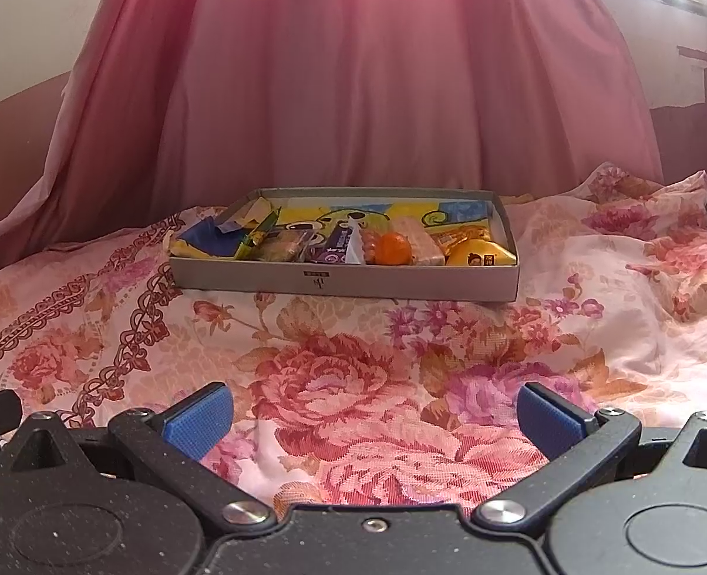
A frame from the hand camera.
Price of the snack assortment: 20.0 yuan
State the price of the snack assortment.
20.0 yuan
Judging by depth only, is the yellow pouch at pixel (x=479, y=254) nearer to the viewer than the pink curtain at pixel (x=370, y=51)? Return a boolean.
True
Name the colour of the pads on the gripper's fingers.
The pads are blue.
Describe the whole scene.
A shallow grey box holding assorted packaged snacks and a small round orange item sits on a floral bedspread. A pink curtain hangs behind it, and a black gripper with blue pads is visible in the foreground.
What's the depth to the bedspread at pixel (x=370, y=345) (millimetres)?
384
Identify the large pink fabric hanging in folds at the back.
It is a curtain.
Estimate the real-world distance between the yellow pouch at pixel (x=479, y=254) and the shallow grey box at pixel (x=346, y=281). Answer in millimetres.
121
